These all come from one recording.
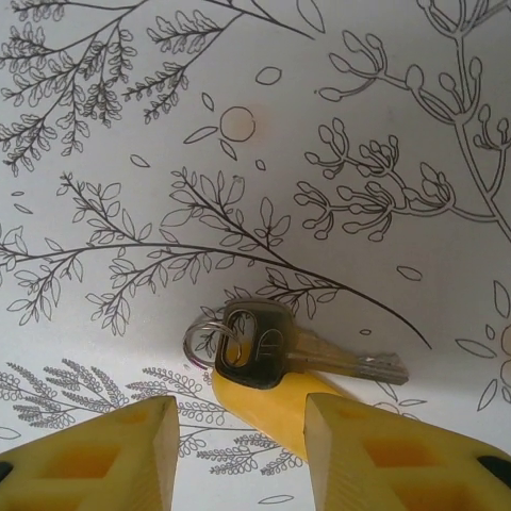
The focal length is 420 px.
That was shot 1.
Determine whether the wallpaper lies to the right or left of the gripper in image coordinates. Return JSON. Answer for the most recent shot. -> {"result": "left"}
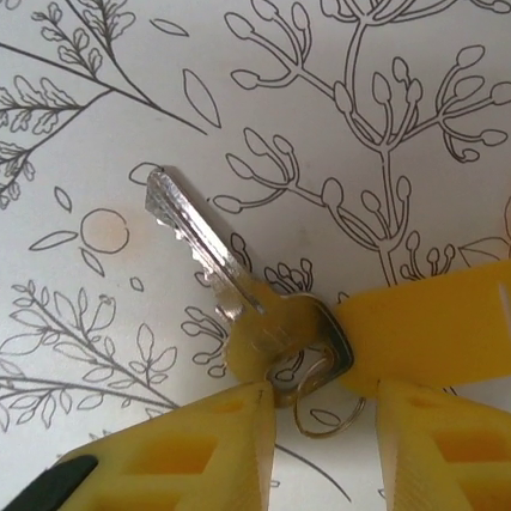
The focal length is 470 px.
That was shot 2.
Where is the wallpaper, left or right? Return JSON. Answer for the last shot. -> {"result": "right"}
